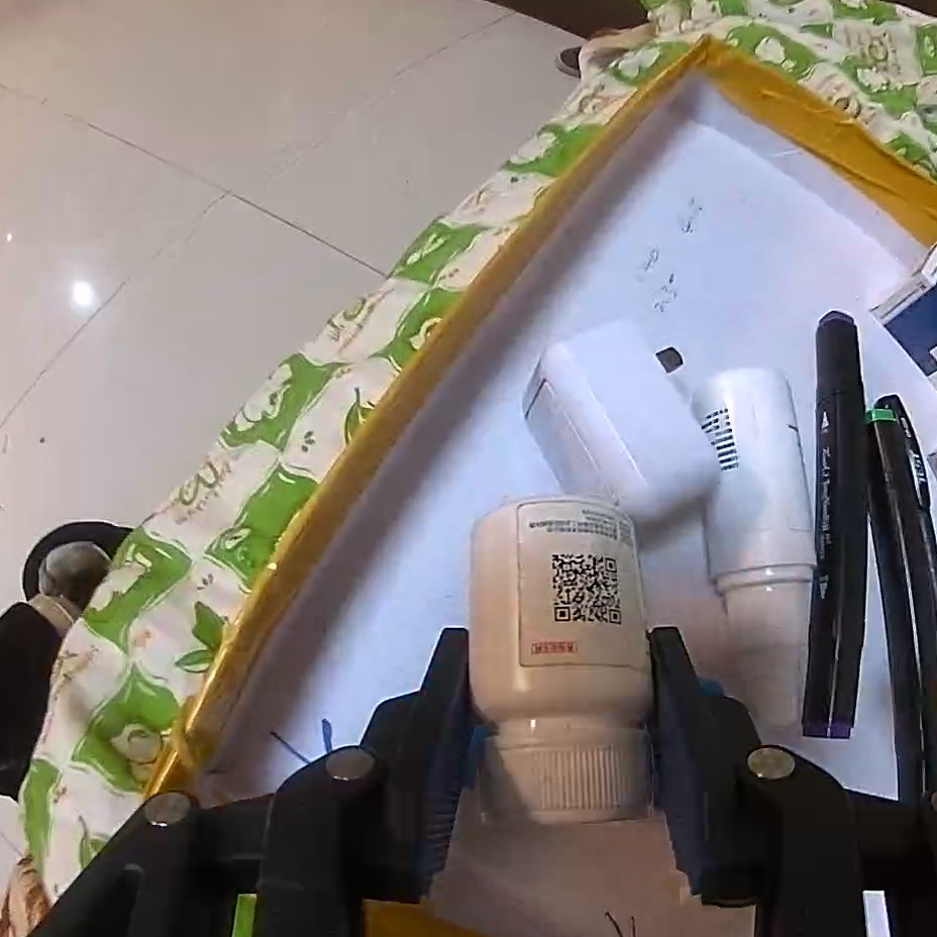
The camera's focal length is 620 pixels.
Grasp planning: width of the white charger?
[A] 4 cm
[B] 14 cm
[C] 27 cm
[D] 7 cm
[A] 4 cm
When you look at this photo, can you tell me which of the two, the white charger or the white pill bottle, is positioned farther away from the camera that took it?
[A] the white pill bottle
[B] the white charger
[B] the white charger
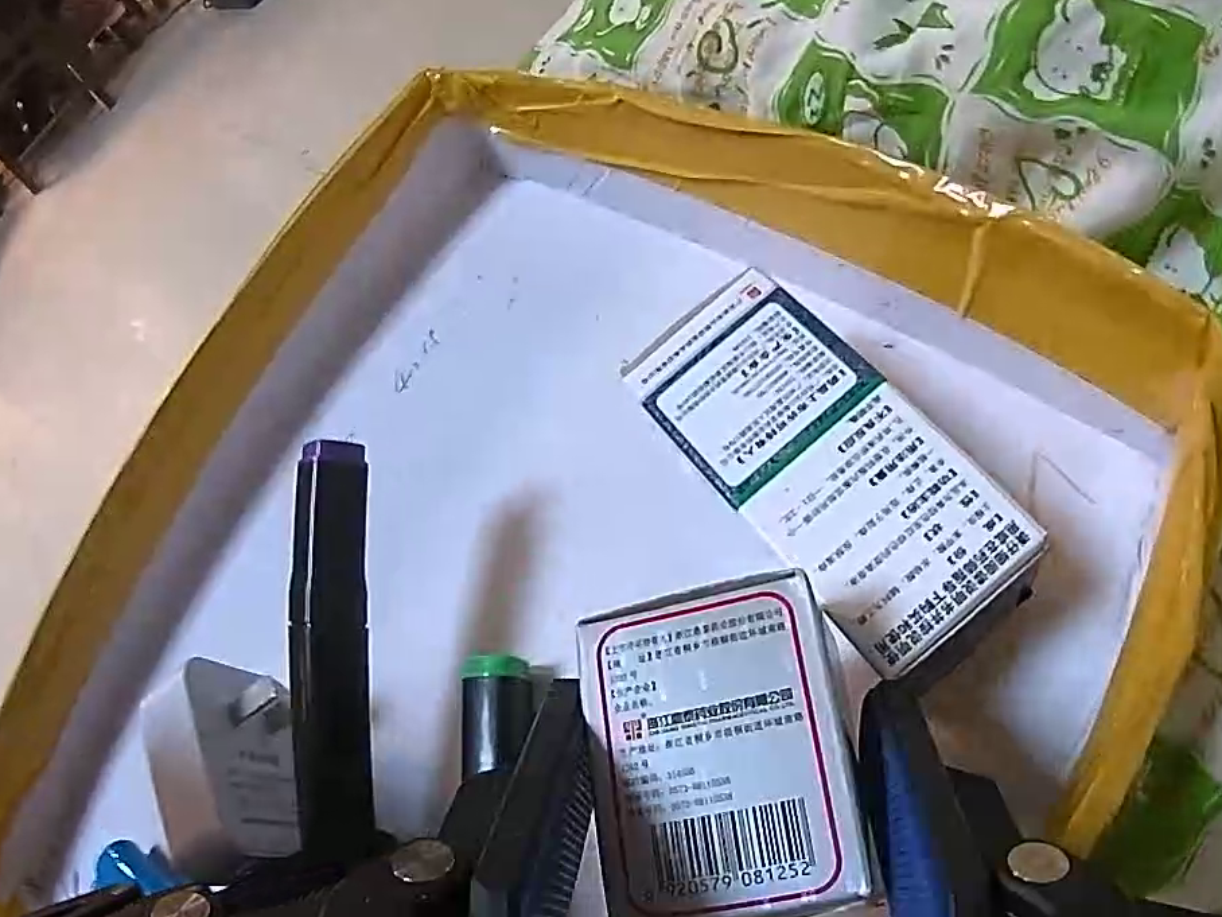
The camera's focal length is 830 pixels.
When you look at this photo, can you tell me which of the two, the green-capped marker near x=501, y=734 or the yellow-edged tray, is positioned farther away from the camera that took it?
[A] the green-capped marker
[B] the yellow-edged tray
[A] the green-capped marker
